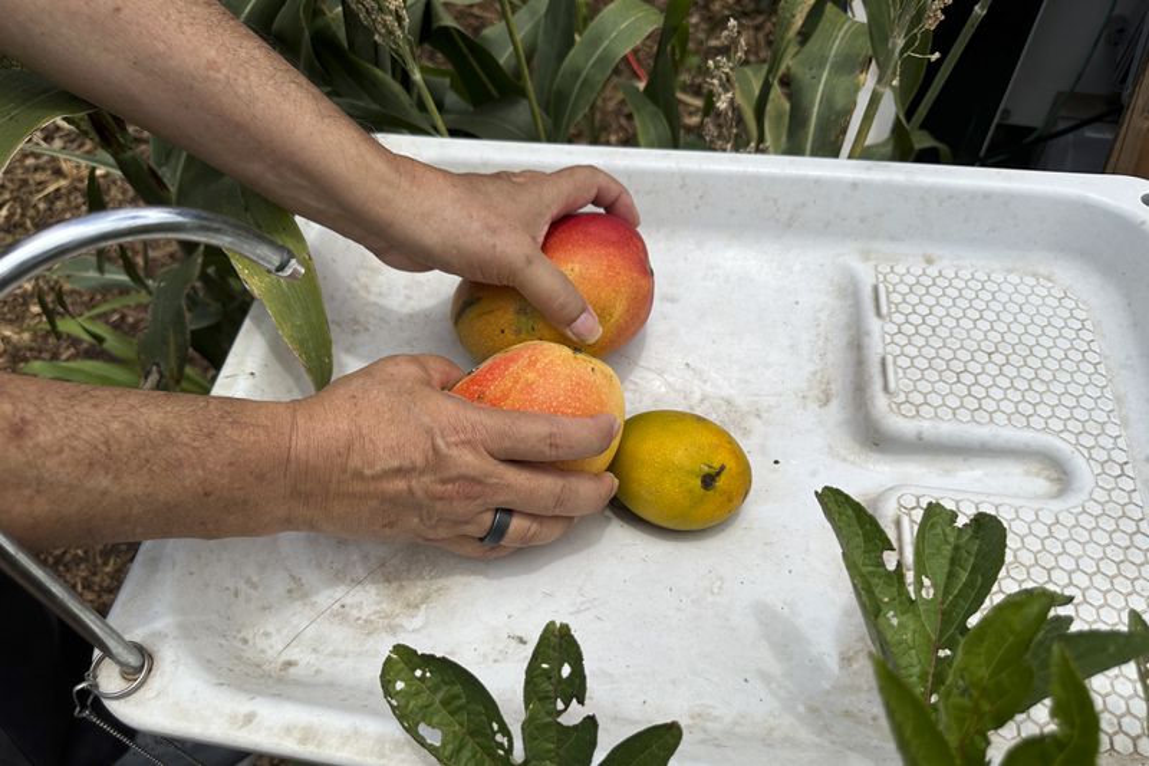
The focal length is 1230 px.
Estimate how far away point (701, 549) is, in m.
0.662
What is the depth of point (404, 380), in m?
0.628
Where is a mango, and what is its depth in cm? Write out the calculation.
Pixel: (586, 268)
Opposite edges: (456, 332), (648, 257)
Apparent size = sqrt((648 - 456)^2 + (332 - 257)^2) = 206 px
True size ≈ 11.7 cm
Depth = focal length * true size / apparent size = 1230 * 11.7 / 206 = 69.9 cm
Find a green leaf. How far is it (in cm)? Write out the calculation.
Pixel: (260, 283)
Opposite edges: (191, 157), (329, 381)
Apparent size = sqrt((329 - 191)^2 + (381 - 157)^2) = 263 px
True size ≈ 15.2 cm
Depth = focal length * true size / apparent size = 1230 * 15.2 / 263 = 71.1 cm
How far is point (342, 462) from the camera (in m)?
0.600
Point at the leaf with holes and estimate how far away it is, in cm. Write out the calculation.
Pixel: (879, 588)
Opposite edges: (833, 487), (924, 693)
Apparent size = sqrt((924 - 833)^2 + (693 - 487)^2) = 225 px
True size ≈ 9.6 cm
Depth = focal length * true size / apparent size = 1230 * 9.6 / 225 = 52.5 cm
